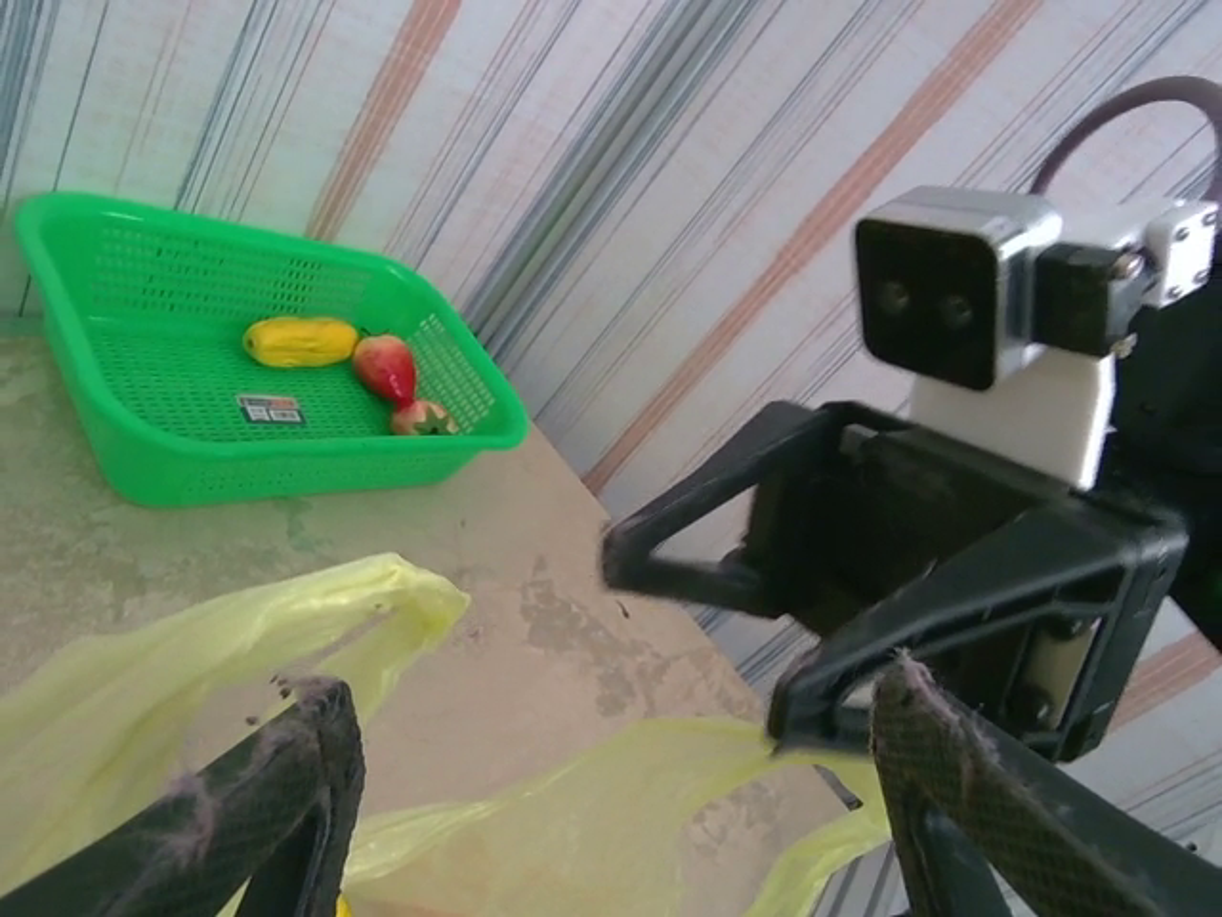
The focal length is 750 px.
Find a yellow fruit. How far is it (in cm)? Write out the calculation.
Position in the image: (277, 342)
Edge pixels: (243, 342), (356, 342)
Size in pixels = 356 - 243 = 113 px
Real size ≈ 10.7 cm
Depth = focal length × real size / size in pixels = 750 × 10.7 / 113 = 71.0 cm
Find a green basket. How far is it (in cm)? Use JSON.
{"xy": [155, 291], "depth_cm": 61.4}
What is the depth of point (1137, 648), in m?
0.17
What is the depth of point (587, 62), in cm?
77.7
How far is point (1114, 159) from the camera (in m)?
0.63
